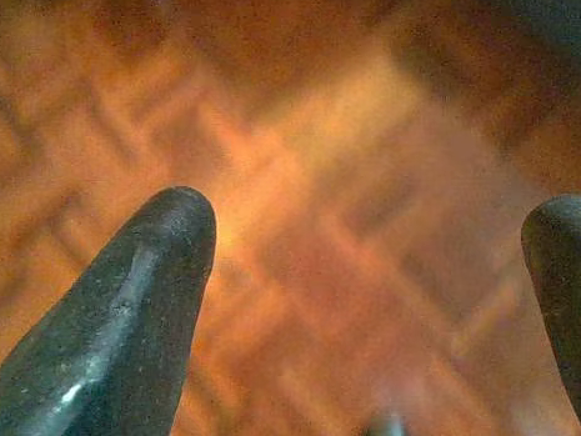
<question>Distance of the spot at (153, 384) from the lens, in cm? Just the number.</question>
<answer>7.1</answer>
<question>please estimate depth for the spot at (342, 181)
Report lengths in cm. Just the number.</question>
<answer>80.8</answer>
<question>Estimate how far from the lens the spot at (5, 260) is. Report lengths in cm. Just the number.</question>
<answer>84.7</answer>
<question>How far into the scene is the spot at (114, 153), counting from the camera, in cm? Just the number.</question>
<answer>84.5</answer>
<question>Depth of the spot at (304, 160) from the viewer, in cm? Just the number.</question>
<answer>81.9</answer>
<question>Find the distance between the spot at (312, 50) and the camera. Report lengths in cm. Just the number.</question>
<answer>85.2</answer>
